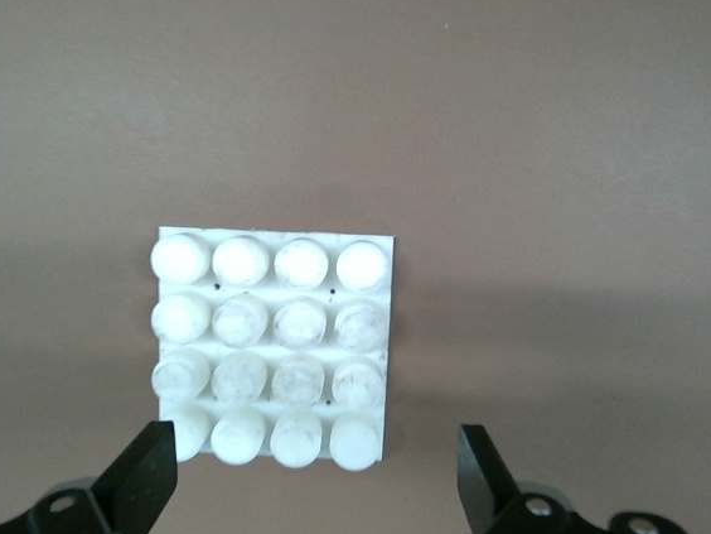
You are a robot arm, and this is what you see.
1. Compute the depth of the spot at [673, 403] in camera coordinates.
Roughly 10.9 inches.
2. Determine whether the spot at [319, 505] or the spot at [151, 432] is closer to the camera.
The spot at [151, 432].
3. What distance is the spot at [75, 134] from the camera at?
Roughly 10.2 inches.
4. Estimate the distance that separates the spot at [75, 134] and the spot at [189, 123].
Roughly 2.5 inches.
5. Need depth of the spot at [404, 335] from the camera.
Roughly 10.8 inches.
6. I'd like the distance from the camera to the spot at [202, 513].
Roughly 11.2 inches.
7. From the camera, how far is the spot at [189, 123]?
Roughly 10.2 inches.
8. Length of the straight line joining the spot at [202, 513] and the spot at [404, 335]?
Roughly 6.2 inches.
